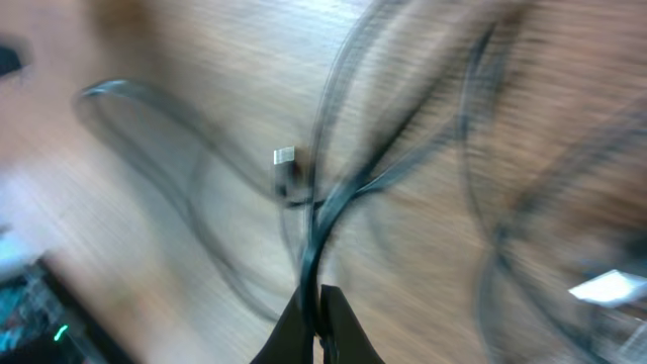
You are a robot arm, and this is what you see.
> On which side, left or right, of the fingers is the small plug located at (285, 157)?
left
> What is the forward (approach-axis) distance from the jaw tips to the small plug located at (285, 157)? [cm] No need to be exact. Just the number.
8
